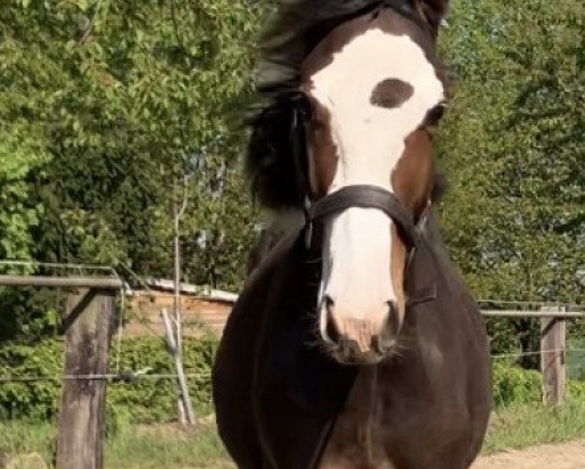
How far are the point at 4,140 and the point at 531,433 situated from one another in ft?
17.8

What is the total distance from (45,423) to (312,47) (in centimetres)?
664

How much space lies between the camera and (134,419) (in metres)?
10.2

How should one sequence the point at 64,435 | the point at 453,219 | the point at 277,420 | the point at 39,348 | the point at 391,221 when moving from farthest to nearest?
the point at 453,219
the point at 39,348
the point at 64,435
the point at 277,420
the point at 391,221

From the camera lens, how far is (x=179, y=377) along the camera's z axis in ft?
32.2

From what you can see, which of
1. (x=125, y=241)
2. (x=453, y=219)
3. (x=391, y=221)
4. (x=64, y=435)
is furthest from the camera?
(x=453, y=219)

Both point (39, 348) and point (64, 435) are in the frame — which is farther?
point (39, 348)

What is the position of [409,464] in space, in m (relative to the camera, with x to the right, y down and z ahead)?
(0.31, 0.61, 2.91)

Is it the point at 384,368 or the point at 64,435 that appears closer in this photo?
the point at 384,368

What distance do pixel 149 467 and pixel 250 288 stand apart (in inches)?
159

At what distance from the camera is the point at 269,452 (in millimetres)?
3077

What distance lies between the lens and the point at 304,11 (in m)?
3.02

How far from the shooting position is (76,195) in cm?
1258

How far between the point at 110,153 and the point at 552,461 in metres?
6.31

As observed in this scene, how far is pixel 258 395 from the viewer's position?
311cm

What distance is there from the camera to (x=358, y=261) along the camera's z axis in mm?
2382

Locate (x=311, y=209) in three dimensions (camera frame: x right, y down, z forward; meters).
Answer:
(0.04, -0.06, 2.67)

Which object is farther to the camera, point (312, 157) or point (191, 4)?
point (191, 4)

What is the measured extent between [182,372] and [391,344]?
325 inches

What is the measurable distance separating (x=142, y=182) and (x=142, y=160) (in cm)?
28

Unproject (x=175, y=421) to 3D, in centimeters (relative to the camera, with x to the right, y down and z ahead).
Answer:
(-110, 176, 1044)

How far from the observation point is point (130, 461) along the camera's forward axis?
7.46 m

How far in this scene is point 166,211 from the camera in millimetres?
15463
